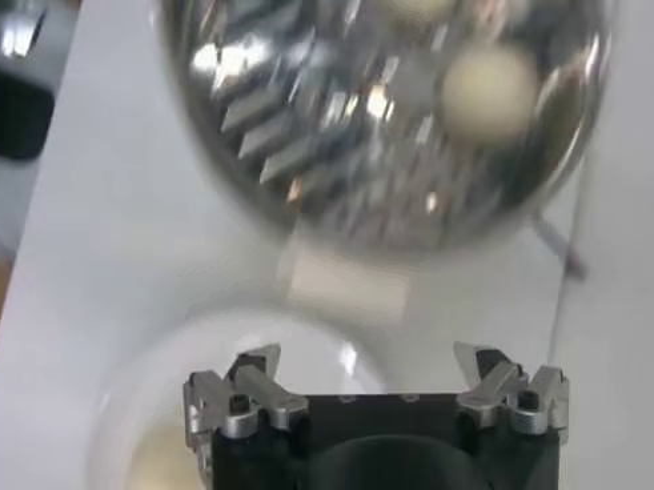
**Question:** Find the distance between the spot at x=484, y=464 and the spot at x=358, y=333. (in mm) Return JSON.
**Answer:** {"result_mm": 348}

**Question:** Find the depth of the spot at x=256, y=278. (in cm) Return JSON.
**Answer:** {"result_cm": 46.3}

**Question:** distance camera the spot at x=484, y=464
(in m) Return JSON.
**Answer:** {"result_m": 0.132}

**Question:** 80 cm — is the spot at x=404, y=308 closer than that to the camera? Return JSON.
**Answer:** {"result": true}

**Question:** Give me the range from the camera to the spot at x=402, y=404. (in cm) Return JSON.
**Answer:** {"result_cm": 15.8}

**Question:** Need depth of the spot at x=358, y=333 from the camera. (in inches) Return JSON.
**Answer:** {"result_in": 18.8}

